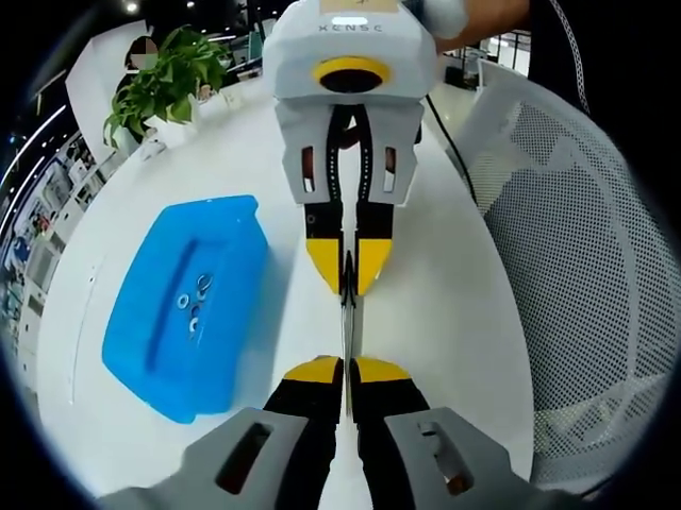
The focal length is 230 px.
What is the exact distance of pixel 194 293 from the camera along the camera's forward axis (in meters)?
0.171

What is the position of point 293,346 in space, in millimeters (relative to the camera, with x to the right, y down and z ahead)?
(-36, 63, 145)

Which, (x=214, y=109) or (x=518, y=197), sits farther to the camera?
(x=214, y=109)

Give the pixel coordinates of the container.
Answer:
(149, 351)

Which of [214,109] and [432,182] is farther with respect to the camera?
[214,109]

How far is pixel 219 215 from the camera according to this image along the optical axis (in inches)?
6.82

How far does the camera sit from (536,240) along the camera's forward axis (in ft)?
0.555

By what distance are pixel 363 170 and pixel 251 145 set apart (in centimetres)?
31.0

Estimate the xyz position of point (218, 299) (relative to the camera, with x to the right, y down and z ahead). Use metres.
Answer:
(-0.080, 0.027, 0.125)

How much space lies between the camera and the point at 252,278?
0.552ft

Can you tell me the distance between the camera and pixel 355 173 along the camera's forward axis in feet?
0.828

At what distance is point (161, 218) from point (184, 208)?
32 mm

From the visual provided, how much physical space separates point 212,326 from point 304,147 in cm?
12.1

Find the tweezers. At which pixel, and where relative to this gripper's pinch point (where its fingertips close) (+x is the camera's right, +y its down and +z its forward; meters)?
(347, 319), offset (-0.002, -0.014, 0.039)

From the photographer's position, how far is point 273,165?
0.284 m

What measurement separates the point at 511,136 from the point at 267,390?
1.193 feet

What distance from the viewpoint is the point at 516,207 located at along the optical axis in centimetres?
20.6

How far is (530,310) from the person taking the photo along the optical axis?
161 mm

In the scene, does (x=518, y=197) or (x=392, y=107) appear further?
(x=518, y=197)
